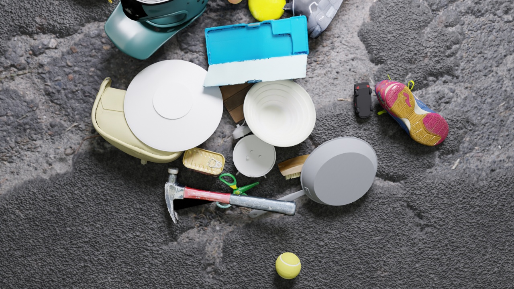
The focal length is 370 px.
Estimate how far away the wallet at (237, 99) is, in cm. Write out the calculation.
Opposite edges: (236, 84), (236, 123)
Physical size parallel to the image plane ≈ 9.6 cm
Apparent size = 123 - 84 = 39 px
Distance = focal length · physical size / apparent size = 370 · 9.6 / 39 = 91.1 cm
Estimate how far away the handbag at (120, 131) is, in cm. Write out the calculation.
Opposite edges: (103, 80), (176, 159)
Physical size parallel to the image plane ≈ 26.1 cm
Apparent size = √((176 - 103)² + (159 - 80)²) = 108 px
Distance = focal length · physical size / apparent size = 370 · 26.1 / 108 = 89.4 cm
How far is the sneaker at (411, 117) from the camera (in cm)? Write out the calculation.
Opposite edges: (376, 83), (442, 141)
Physical size parallel to the image plane ≈ 22.2 cm
Apparent size = √((442 - 376)² + (141 - 83)²) = 88 px
Distance = focal length · physical size / apparent size = 370 · 22.2 / 88 = 93.3 cm
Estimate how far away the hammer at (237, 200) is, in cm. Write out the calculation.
Opposite edges: (168, 178), (294, 214)
Physical size parallel to the image plane ≈ 32.7 cm
Apparent size = √((294 - 168)² + (214 - 178)²) = 131 px
Distance = focal length · physical size / apparent size = 370 · 32.7 / 131 = 92.4 cm
